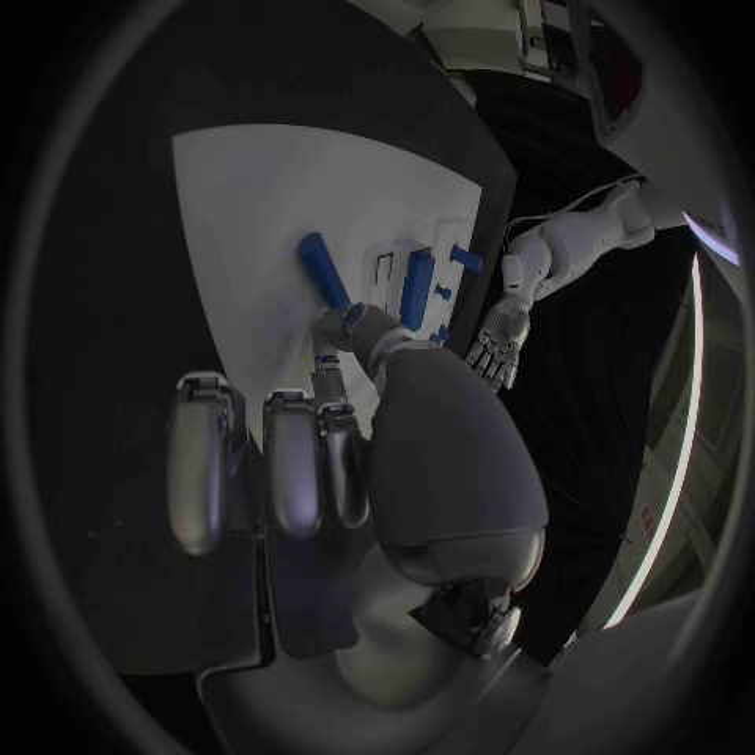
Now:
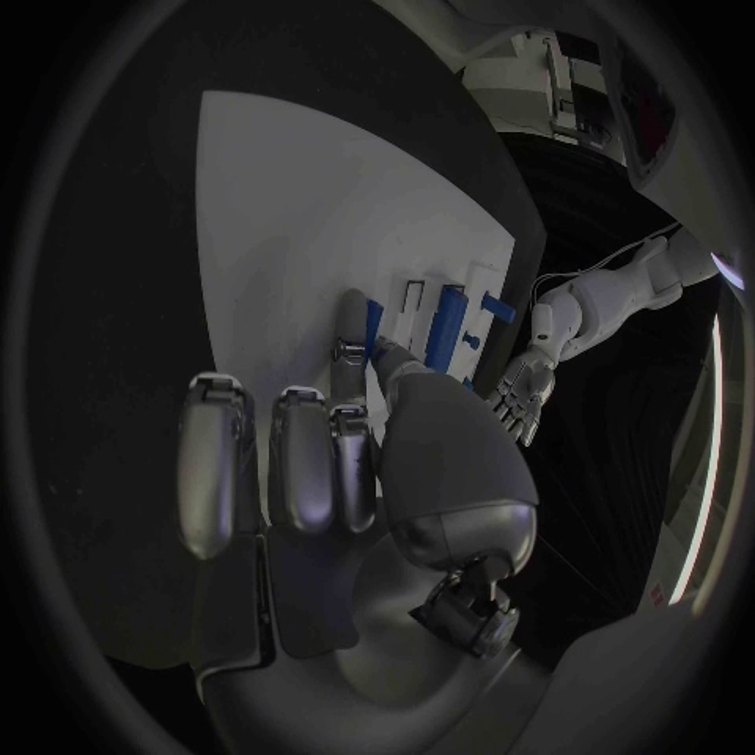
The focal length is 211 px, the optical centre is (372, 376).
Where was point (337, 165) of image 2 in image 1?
[304, 169]
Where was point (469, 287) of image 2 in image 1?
[436, 245]
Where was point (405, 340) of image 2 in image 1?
[380, 305]
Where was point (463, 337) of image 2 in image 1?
[434, 290]
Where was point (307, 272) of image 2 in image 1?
[289, 271]
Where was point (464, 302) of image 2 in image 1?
[432, 263]
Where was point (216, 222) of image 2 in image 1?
[204, 252]
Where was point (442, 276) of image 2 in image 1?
[410, 240]
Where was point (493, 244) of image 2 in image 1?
[459, 198]
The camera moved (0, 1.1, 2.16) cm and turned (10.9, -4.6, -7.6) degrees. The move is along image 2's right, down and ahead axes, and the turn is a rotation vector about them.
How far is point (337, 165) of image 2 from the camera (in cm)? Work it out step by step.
Same point in image 1: (304, 169)
Lens distortion: too large to triangulate
Depth by eye ≈ 8.6 cm
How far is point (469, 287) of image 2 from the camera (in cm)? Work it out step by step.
Same point in image 1: (436, 245)
Lens distortion: too large to triangulate
Depth by eye ≈ 21.4 cm
